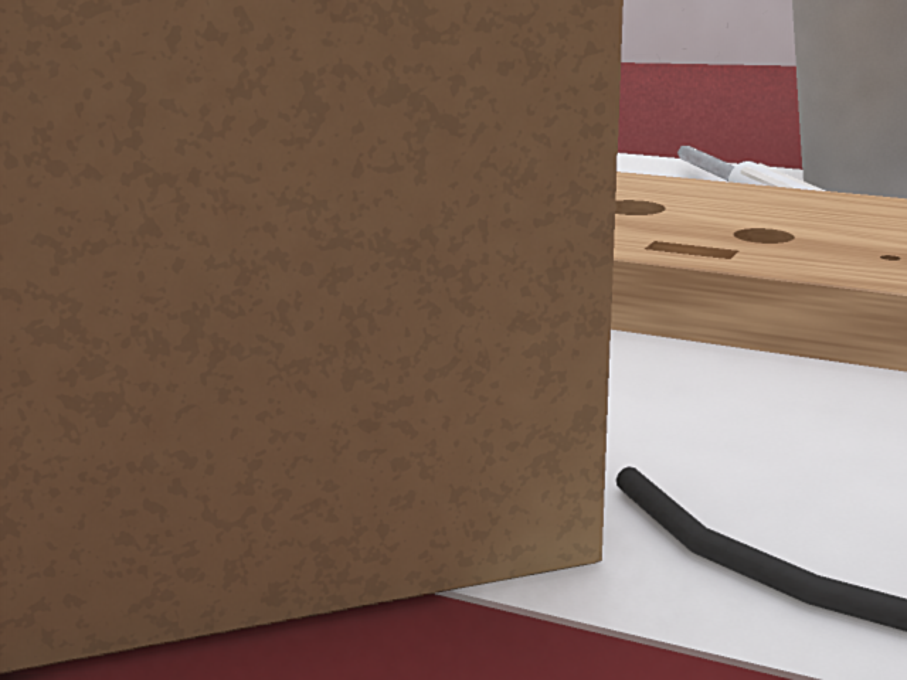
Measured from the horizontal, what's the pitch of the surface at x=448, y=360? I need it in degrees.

90

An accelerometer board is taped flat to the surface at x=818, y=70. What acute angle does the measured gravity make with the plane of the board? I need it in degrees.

8

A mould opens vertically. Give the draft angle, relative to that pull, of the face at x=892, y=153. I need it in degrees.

8

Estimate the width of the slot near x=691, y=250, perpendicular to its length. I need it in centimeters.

1.1

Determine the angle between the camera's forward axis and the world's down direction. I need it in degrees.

71

